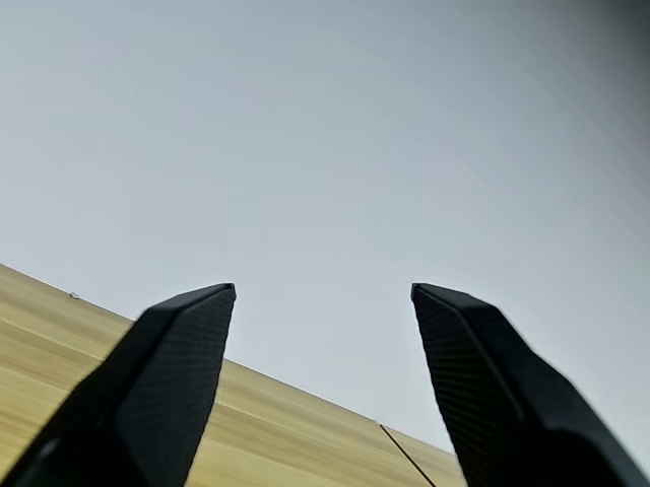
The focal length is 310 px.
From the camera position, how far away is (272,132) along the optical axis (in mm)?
634

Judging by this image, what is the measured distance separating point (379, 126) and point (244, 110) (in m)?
0.287

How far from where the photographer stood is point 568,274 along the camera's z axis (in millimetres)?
809

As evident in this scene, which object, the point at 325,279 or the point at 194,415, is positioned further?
the point at 325,279

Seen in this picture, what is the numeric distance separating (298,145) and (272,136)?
0.054m

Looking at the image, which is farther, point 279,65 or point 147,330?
point 279,65

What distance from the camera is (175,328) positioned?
67 millimetres

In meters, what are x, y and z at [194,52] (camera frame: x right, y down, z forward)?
(-0.250, -0.402, 0.594)

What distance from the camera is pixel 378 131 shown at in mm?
678

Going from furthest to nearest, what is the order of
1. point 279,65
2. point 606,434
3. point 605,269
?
1. point 605,269
2. point 279,65
3. point 606,434

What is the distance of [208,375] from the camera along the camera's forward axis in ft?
0.283

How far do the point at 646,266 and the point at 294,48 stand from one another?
1.085m

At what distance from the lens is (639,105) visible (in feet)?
2.691

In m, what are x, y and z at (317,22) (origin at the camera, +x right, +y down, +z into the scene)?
(-0.014, -0.486, 0.631)

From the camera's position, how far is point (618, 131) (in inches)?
32.09

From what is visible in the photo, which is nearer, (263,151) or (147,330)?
(147,330)

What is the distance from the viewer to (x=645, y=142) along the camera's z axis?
32.54 inches

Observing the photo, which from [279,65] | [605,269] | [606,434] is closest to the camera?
[606,434]

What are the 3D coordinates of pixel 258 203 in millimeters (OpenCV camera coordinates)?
(-136, -119, 639)

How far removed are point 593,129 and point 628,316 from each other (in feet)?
1.721

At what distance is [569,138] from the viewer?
792mm

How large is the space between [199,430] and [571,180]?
3.328 feet

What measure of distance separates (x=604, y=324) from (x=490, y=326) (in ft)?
3.564
